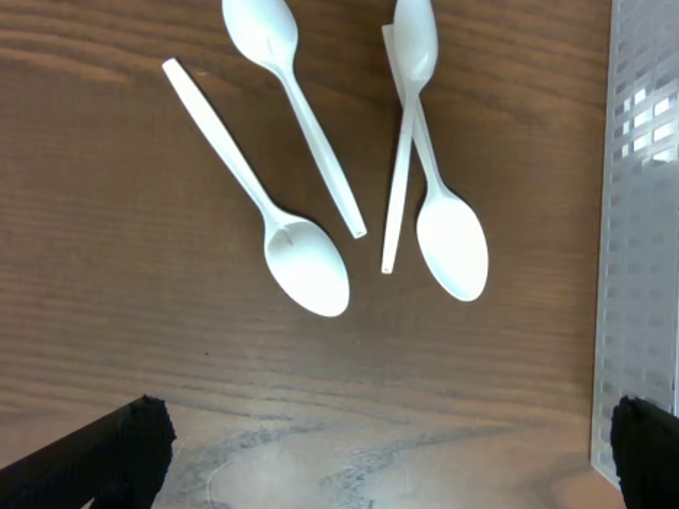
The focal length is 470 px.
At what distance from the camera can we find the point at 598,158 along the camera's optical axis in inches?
10.87

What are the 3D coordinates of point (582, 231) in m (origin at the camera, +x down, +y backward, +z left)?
(-0.014, -0.273, -0.148)

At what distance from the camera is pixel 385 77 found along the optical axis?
27.5 cm

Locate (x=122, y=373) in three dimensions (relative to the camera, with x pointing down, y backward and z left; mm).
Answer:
(64, -262, 115)

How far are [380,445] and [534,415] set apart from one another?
0.092m

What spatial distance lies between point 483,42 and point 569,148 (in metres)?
0.083

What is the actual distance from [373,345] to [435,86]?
15.7 cm

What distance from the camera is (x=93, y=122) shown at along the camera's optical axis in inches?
10.63

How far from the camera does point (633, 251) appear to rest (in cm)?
23.5

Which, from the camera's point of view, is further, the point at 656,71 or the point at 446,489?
the point at 446,489

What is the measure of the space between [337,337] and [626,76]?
0.225 metres

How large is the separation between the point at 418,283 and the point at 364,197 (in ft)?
0.190

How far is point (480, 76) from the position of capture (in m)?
0.277

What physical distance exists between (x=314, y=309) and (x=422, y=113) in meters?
0.129

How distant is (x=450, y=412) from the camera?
0.869ft

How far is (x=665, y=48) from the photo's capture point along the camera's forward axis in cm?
21.7

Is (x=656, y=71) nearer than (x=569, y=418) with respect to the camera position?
Yes

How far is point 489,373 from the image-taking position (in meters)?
0.267

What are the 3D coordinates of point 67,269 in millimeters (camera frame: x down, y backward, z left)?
(8, -265, 144)

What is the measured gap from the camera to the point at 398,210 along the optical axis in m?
0.269

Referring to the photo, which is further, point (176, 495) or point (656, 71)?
point (176, 495)
